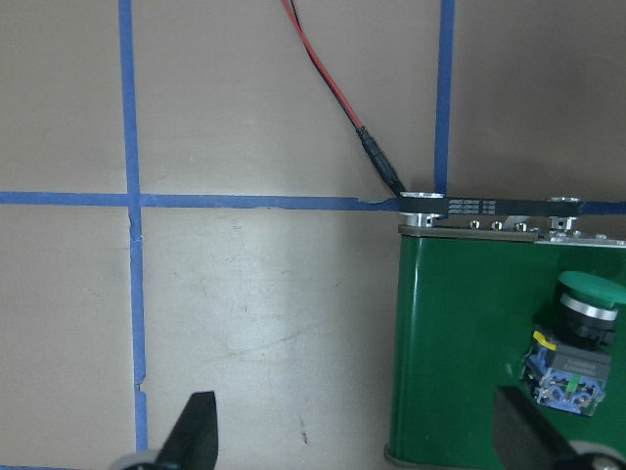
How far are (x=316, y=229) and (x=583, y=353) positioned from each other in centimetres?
19.6

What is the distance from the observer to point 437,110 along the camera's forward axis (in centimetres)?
33.9

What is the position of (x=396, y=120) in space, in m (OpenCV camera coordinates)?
(0.061, -0.087, 0.341)

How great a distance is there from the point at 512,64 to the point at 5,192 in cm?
40.6

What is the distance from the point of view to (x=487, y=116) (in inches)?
13.30

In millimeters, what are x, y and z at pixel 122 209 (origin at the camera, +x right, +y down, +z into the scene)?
(-153, -22, 361)

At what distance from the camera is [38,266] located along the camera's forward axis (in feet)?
1.22

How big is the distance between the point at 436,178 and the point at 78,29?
0.969 ft

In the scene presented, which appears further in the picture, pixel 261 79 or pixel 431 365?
pixel 261 79

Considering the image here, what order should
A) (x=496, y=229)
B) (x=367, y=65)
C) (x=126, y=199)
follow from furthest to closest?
(x=126, y=199), (x=367, y=65), (x=496, y=229)

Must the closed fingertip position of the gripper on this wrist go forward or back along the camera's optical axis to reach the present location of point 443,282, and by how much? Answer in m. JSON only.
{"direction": "forward", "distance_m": 0.122}

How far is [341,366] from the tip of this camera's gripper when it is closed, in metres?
0.21

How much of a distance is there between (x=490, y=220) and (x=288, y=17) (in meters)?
0.21

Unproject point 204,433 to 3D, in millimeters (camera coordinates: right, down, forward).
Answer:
(-32, 57, 131)

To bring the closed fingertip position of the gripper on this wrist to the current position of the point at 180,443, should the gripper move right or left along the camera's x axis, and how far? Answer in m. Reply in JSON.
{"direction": "left", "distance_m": 0.047}

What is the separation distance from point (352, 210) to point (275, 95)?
0.10 meters

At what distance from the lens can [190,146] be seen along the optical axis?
0.35 m

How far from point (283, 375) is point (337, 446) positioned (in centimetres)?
7.5

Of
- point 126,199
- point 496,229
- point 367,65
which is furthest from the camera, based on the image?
point 126,199

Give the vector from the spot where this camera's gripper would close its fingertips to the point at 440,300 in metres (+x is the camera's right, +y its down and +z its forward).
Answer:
(0.066, -0.018, 0.124)

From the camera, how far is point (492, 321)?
28.4 cm

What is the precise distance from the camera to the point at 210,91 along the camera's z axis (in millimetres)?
346

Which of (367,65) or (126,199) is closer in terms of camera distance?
(367,65)

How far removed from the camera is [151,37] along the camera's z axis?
343 millimetres

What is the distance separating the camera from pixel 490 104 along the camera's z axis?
33.7 cm

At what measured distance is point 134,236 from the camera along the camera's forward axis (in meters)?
0.36

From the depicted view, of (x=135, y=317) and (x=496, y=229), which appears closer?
(x=496, y=229)
